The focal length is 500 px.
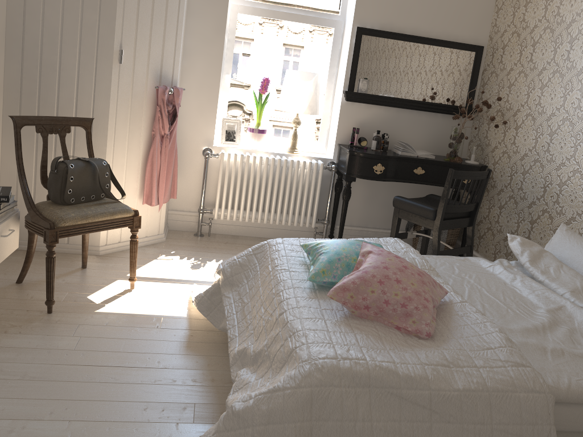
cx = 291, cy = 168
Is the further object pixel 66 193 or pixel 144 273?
pixel 144 273

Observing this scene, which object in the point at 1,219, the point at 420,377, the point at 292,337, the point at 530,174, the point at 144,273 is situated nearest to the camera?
the point at 420,377

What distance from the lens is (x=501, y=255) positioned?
140 inches

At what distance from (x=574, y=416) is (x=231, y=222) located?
285 centimetres

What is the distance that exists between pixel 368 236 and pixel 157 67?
7.00ft

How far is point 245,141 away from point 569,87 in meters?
2.35

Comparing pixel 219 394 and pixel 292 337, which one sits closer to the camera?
pixel 292 337

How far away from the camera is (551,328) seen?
1.82m

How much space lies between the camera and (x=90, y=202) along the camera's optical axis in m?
2.65

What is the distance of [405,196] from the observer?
417cm

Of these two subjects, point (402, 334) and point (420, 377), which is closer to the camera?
point (420, 377)

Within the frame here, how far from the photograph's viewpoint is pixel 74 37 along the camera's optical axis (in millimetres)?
2984

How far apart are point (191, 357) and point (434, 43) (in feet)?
9.73

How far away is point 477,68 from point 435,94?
40 centimetres

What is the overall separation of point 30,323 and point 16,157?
0.84 meters

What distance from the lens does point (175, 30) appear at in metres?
3.36

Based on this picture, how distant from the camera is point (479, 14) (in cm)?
398

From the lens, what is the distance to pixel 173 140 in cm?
352

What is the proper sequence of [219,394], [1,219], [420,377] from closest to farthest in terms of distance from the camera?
1. [420,377]
2. [219,394]
3. [1,219]

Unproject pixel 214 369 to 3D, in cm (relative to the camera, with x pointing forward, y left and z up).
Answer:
(215, 33, -86)

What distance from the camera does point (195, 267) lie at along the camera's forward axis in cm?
324

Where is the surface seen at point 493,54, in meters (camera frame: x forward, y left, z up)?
(3.92, -1.58, 0.88)

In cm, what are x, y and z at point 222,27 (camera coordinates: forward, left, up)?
(372, 51, 104)
